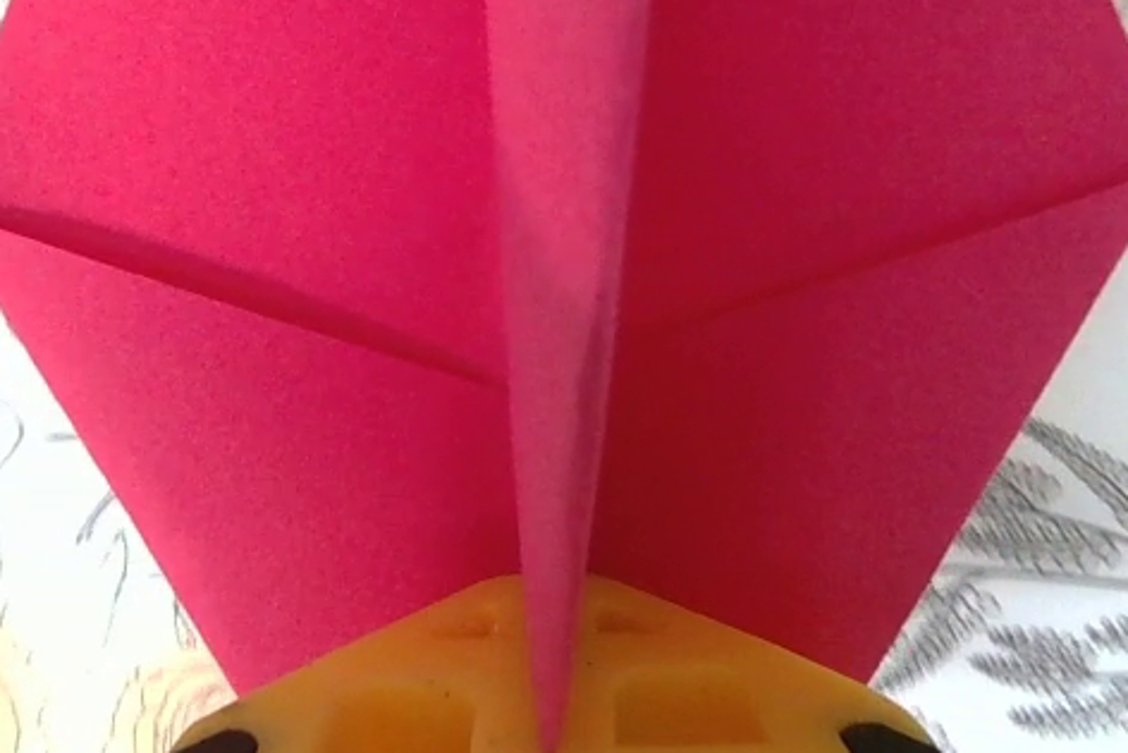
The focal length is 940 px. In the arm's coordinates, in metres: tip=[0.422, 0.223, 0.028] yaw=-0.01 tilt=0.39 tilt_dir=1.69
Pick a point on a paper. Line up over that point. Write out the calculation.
Paper: pixel (443, 266)
Where the gripper would land: (549, 572)
Gap right in the picture ≈ -0.007 m
Gap up in the picture ≈ 0.037 m
Picture right, in the arm's axes = (cos(yaw), sin(yaw)) = (cos(-0.01), sin(-0.01)) = (1.000, -0.010)
Picture up, in the arm's axes = (-sin(yaw), cos(yaw)) = (0.010, 1.000)
Move = gap right · picture right + gap up · picture up = -0.007 · (1.000, -0.010) + 0.037 · (0.010, 1.000) = (-0.007, 0.037) m
New position = tip + move = (0.422, 0.223) + (-0.007, 0.037) = (0.415, 0.260) m
Distance to move = √((-0.007)² + 0.037²) = 0.038 m
Lined up before moving (within 0.02 m)? 0.038 ≥ 0.02, so no
